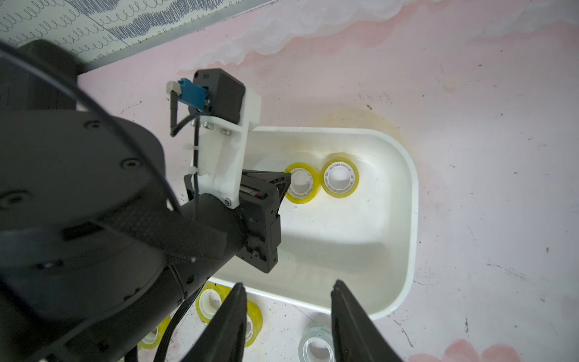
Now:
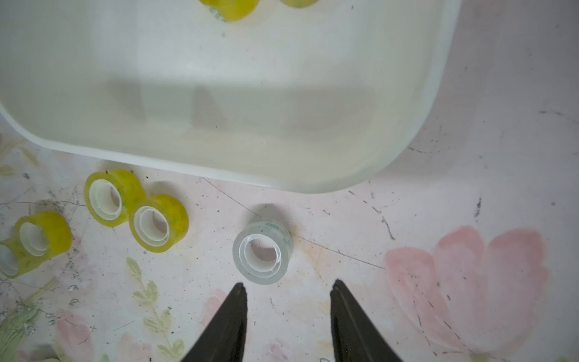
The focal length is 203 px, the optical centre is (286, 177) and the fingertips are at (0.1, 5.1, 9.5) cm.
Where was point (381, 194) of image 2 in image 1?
[398, 311]
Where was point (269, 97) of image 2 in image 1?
[321, 244]
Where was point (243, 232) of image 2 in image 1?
[306, 335]
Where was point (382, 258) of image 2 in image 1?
[406, 360]
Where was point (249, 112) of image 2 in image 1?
[309, 251]
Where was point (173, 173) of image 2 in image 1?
[254, 290]
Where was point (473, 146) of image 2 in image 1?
[453, 282]
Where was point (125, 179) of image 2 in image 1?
[226, 289]
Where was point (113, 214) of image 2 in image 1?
[213, 314]
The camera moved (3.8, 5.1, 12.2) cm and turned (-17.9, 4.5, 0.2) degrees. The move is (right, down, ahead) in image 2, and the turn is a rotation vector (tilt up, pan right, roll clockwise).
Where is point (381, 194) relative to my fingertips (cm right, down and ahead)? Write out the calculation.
In image 1: (398, 311)
Lens distortion: small, but non-square pixels can throw off triangulation
Depth ≈ 15.4 cm
Right of the camera = (x − centre x) × depth / focal length = (381 − 286) × 15.4 / 203 = 7.2 cm
Down from the camera = (y − centre y) × depth / focal length = (194 − 177) × 15.4 / 203 = 1.3 cm
From the fingertips = (right, down, depth) − fingertips = (7.2, 1.3, 15.4) − (0.1, 5.1, 9.5) = (7.1, -3.8, 5.9) cm
Is that point where the fingertips would close? no
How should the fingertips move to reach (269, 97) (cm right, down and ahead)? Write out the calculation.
In image 1: (321, 244)
Lens distortion: small, but non-square pixels can throw off triangulation
Depth ≈ 15.5 cm
Right of the camera ≈ -1.3 cm
Down from the camera ≈ -5.7 cm
From the fingertips = (right, down, depth) − fingertips = (-1.3, -5.7, 15.5) − (0.1, 5.1, 9.5) = (-1.4, -10.8, 6.0) cm
Is that point where the fingertips would close? no
